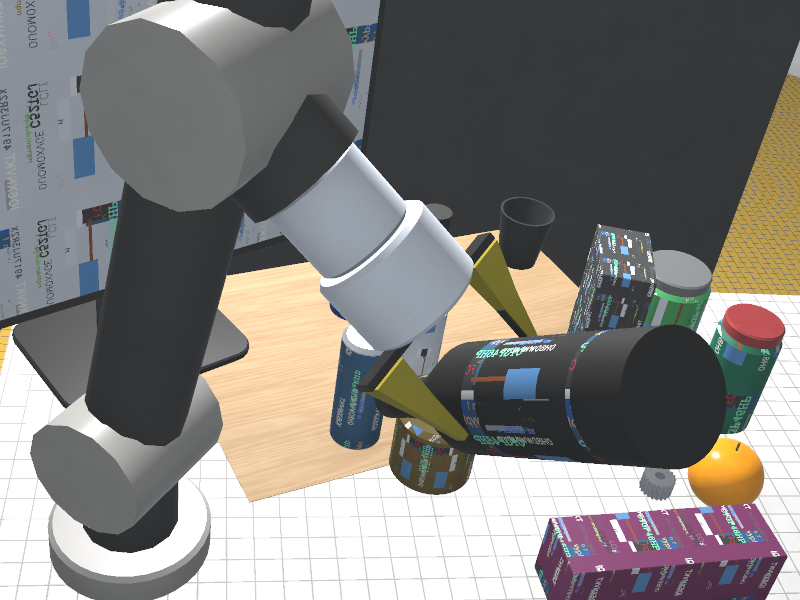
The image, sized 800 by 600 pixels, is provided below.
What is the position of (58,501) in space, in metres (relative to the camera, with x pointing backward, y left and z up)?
(-0.889, 0.282, -0.167)

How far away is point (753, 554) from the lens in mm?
976

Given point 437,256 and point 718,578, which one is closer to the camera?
point 437,256

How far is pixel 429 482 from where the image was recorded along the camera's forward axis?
1058 millimetres

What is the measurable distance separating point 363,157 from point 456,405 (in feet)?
0.549

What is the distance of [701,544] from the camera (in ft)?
3.206

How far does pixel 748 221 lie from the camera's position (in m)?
2.918

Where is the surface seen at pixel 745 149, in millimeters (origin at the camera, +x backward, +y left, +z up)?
(-1703, -547, 238)

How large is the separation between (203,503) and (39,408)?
0.236 meters

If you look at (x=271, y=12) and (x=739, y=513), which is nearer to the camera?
(x=271, y=12)

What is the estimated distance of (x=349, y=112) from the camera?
1.219m

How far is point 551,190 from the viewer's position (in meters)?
1.701

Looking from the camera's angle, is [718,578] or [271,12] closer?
[271,12]

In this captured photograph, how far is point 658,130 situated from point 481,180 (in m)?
0.283

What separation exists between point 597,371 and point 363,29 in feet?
2.296

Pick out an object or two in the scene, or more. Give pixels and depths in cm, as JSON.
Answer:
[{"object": "cup", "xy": [522, 236], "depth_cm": 139.0}, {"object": "can", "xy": [350, 404], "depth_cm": 107.3}]

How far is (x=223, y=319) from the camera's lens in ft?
4.074

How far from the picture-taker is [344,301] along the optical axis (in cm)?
63.2
